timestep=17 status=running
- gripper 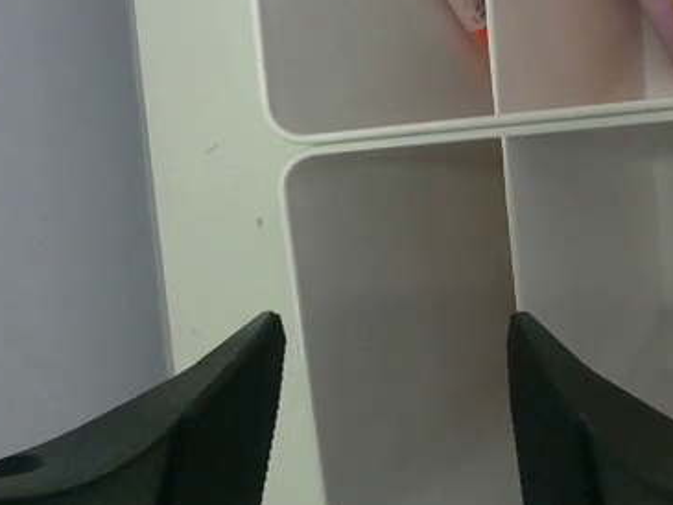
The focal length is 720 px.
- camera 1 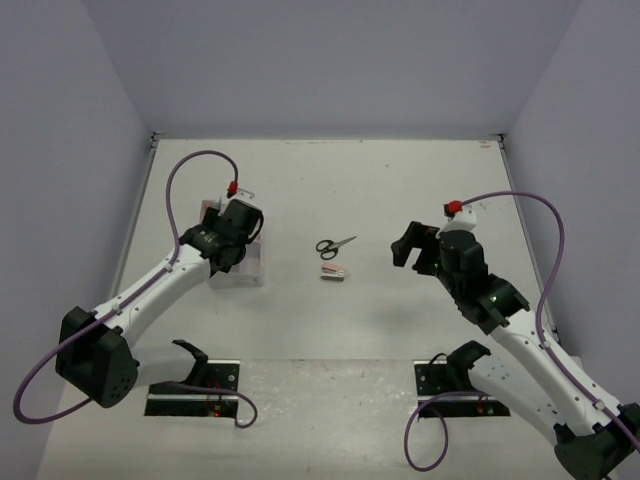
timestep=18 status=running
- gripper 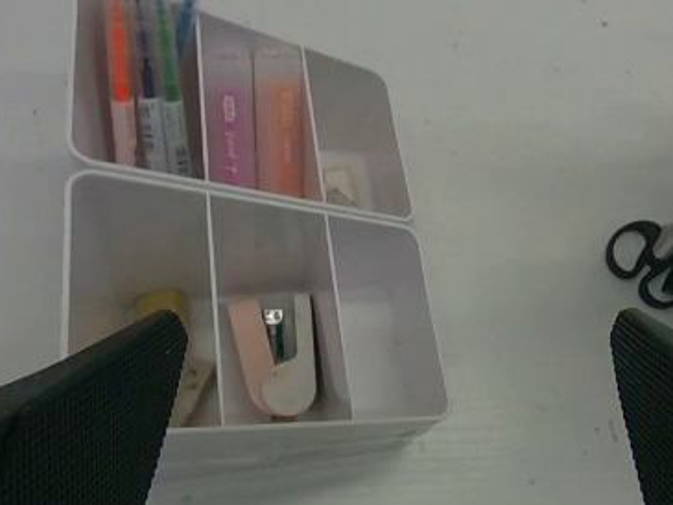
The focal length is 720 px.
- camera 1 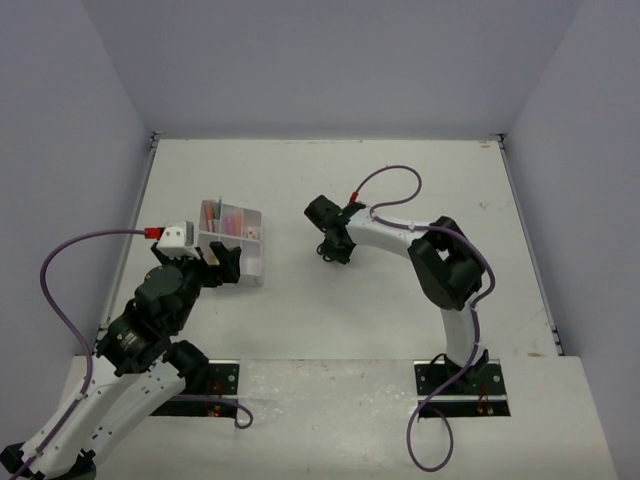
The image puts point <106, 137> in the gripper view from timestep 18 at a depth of 13.3 in.
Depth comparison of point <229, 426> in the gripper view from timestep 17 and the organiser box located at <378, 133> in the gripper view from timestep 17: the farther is the organiser box located at <378, 133> in the gripper view from timestep 17.
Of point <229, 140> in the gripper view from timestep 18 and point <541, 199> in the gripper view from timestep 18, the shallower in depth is point <229, 140> in the gripper view from timestep 18.
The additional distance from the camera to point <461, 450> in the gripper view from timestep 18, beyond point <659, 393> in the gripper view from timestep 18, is 10.2 in.
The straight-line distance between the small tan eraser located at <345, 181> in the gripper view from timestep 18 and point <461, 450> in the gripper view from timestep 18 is 6.4 in.
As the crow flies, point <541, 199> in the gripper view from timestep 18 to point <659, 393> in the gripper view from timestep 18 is 13.6 in.
